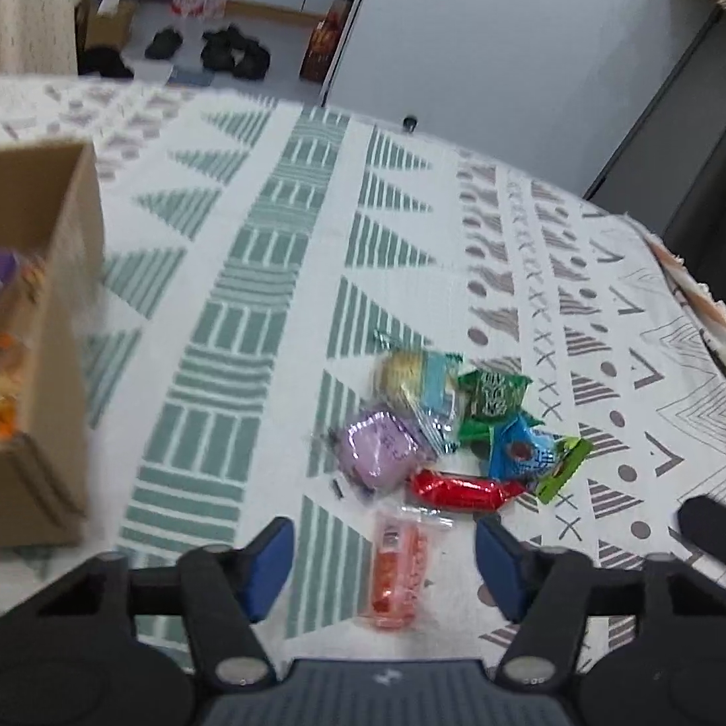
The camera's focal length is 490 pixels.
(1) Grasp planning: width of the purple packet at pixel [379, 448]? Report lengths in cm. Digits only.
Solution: 4
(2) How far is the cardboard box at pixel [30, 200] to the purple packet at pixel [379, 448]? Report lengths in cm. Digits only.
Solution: 26
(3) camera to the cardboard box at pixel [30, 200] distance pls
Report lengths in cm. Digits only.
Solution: 22
